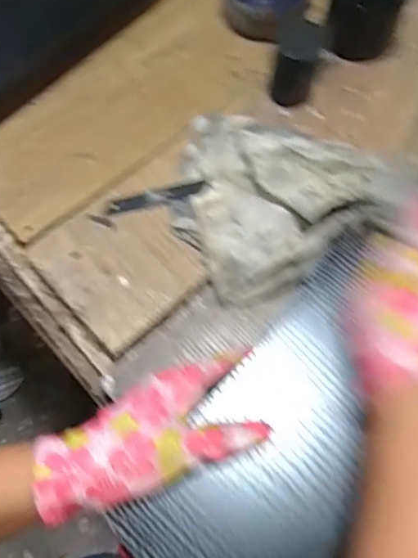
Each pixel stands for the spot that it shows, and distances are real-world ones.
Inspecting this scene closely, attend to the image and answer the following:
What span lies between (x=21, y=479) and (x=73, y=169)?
0.989ft

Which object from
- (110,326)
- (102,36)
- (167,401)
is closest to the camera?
(167,401)

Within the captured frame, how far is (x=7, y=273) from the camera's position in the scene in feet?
1.673

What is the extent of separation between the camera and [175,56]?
1.900ft

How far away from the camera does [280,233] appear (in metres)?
0.487

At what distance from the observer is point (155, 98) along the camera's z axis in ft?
1.814

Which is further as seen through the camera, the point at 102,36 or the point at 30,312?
the point at 102,36

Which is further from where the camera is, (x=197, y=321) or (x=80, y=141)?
(x=80, y=141)

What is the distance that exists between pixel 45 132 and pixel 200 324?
0.251m

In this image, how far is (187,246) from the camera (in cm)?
48.7

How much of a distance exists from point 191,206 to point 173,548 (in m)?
0.283

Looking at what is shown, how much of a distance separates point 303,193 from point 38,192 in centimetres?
24.5

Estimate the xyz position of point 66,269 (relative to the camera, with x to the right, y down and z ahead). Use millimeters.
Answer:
(-123, -8, 478)

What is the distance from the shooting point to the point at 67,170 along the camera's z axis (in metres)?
0.519

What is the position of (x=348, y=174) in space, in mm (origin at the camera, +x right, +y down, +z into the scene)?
(132, -98, 503)

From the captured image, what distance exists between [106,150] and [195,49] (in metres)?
0.161

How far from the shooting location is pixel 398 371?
0.312 meters

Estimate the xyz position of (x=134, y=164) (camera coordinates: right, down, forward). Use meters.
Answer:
(-0.071, -0.110, 0.518)

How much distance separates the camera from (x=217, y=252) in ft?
1.565

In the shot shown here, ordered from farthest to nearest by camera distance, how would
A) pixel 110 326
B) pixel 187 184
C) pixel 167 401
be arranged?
pixel 187 184
pixel 110 326
pixel 167 401

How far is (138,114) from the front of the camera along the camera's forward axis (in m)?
0.544

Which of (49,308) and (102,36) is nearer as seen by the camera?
(49,308)
